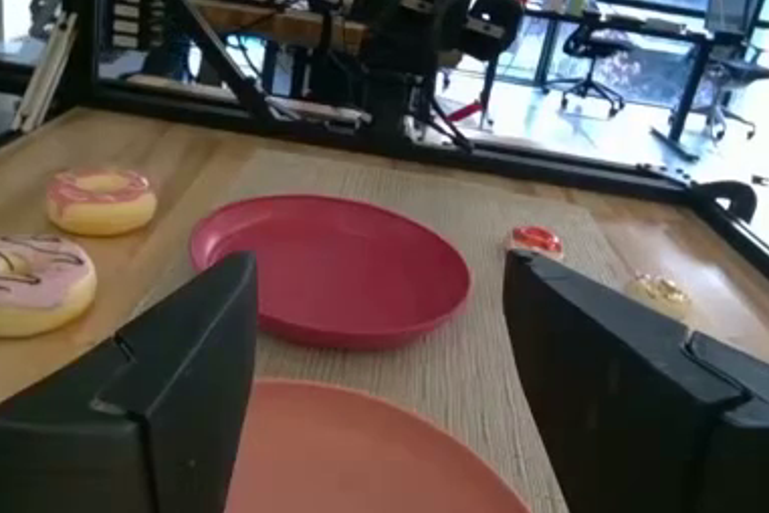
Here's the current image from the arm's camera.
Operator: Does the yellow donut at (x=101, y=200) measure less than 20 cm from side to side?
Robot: Yep
